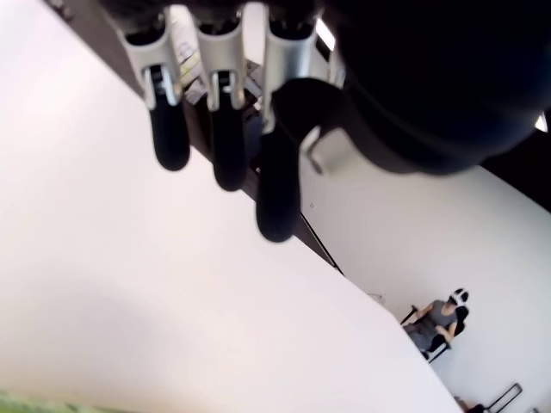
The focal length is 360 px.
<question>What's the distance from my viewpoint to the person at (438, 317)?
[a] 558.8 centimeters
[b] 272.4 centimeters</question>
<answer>b</answer>
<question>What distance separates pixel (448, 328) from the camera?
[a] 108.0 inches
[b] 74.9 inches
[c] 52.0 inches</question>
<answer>a</answer>
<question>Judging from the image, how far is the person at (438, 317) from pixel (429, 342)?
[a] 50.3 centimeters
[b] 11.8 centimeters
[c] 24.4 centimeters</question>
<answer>c</answer>
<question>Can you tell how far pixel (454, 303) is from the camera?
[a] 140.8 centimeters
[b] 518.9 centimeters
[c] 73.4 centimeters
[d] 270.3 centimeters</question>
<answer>d</answer>
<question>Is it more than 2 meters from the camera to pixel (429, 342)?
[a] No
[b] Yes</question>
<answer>b</answer>
